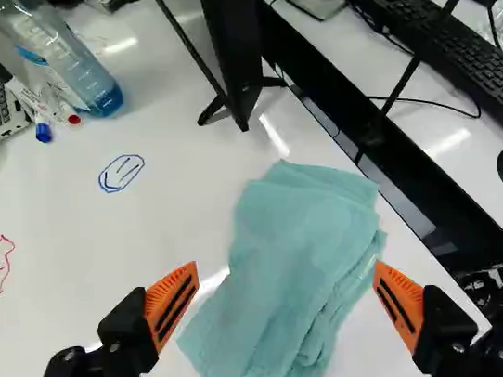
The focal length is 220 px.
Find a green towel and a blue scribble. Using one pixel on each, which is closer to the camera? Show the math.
Green towel: at (308, 243), depth ≈ 24.5 cm
Blue scribble: at (125, 167), depth ≈ 31.6 cm
Comparison: 24.5 < 31.6
Closer to the camera: green towel
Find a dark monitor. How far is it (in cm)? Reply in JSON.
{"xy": [213, 19], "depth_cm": 16.7}
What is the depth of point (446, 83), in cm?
35.1
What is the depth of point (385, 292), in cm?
15.9
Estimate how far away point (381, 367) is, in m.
0.23
